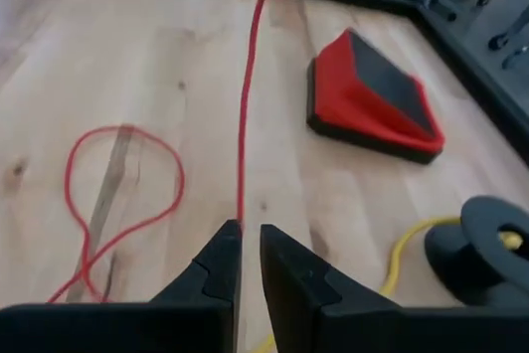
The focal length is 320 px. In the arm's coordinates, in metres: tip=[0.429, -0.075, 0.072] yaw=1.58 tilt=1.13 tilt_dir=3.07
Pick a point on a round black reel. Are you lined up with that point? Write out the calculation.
Round black reel: at (499, 266)
Where the gripper would land if lowered straight down: (217, 316)
Gap right in the image ≈ 0.147 m
Gap up in the image ≈ 0.023 m
Image right, in the arm's axes = (cos(yaw), sin(yaw)) = (cos(1.58), sin(1.58)) = (-0.009, 1.000)
Image up, in the arm's axes = (-sin(yaw), cos(yaw)) = (-1.000, -0.009)
Move = gap right × image right + gap up × image up = 0.147 × (-0.009, 1.000) + 0.023 × (-1.000, -0.009) = (-0.024, 0.147) m
Goal = tip + move = (0.429, -0.075) + (-0.024, 0.147) = (0.405, 0.072) m
Length of the move = √((-0.024)² + 0.147²) = 0.149 m
Lined up (within 0.02 m)? 0.149 ≥ 0.02, so no
